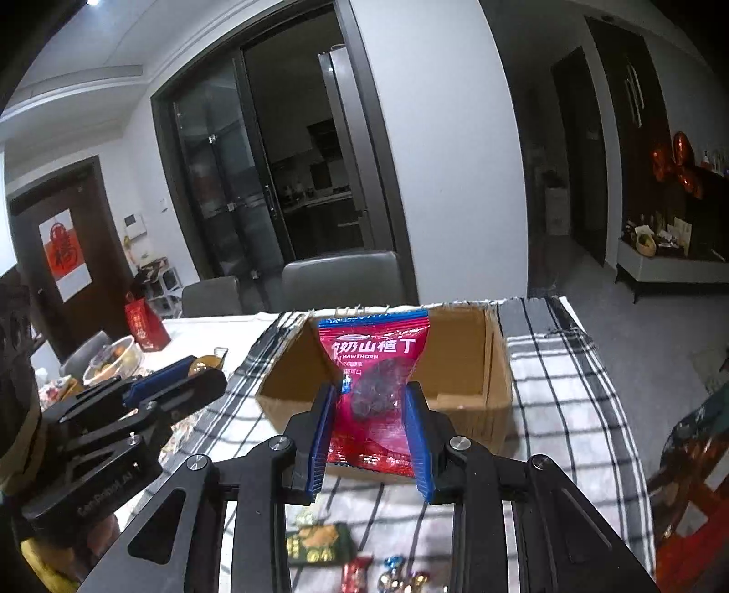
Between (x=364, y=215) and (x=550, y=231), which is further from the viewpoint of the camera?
(x=550, y=231)

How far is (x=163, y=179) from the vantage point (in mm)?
1473

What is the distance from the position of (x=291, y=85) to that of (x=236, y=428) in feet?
12.813

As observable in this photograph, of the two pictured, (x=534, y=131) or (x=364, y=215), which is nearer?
(x=364, y=215)

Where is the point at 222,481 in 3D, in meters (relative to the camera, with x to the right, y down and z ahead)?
(-0.042, 0.048, 0.063)

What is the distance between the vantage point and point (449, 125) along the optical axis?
100.1 centimetres

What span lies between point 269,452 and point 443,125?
1332mm

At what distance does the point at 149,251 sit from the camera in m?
1.821

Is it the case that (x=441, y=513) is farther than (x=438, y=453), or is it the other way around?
(x=441, y=513)

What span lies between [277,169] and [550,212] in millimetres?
3624

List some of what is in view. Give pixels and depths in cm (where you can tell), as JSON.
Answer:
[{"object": "red hawthorn snack packet", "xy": [375, 365], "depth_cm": 12.9}, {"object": "green snack packet", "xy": [318, 543], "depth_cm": 22.3}, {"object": "red bag", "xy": [143, 321], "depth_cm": 71.8}, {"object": "black-and-white checked cloth", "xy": [560, 392], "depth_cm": 33.4}, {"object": "bowl", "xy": [111, 358]}]

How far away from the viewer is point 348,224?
3.398m

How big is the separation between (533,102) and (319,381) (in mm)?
3750

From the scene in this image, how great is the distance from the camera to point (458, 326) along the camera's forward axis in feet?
1.054

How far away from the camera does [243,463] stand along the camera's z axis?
0.070 m

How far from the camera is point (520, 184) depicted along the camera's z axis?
1057mm

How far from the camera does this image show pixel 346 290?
0.739 m

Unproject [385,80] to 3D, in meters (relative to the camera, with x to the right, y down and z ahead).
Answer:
(0.077, -1.054, 0.947)
